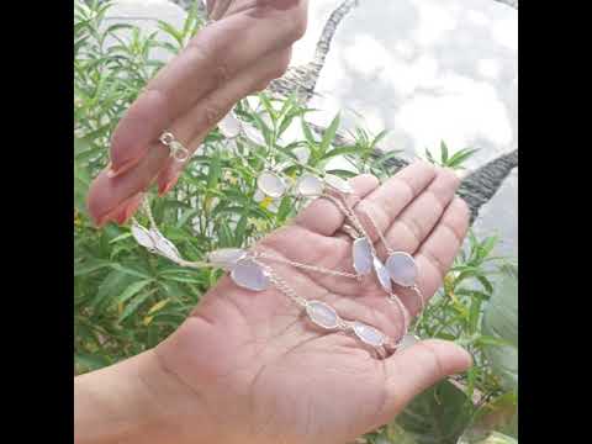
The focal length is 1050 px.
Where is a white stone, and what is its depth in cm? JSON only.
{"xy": [369, 334], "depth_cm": 51.2}
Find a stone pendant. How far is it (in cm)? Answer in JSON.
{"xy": [249, 275], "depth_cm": 51.2}
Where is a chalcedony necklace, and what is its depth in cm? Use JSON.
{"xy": [264, 279], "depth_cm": 51.2}
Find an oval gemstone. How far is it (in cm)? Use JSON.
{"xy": [226, 257], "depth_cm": 51.5}
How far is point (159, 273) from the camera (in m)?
0.575
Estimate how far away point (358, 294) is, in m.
0.537
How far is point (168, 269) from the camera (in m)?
0.576
